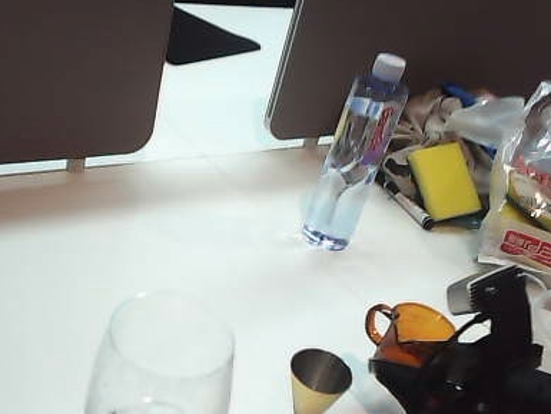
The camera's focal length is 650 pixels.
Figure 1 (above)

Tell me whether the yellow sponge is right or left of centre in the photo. Right
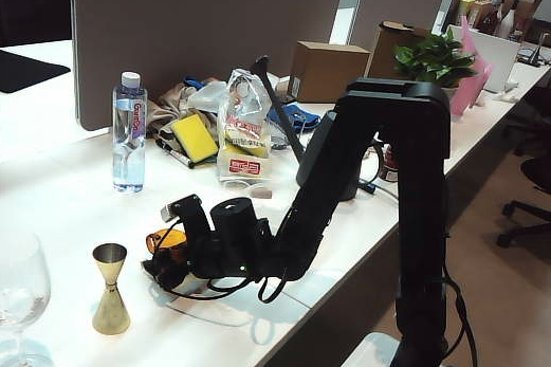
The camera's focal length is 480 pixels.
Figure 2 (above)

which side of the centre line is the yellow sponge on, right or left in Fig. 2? Left
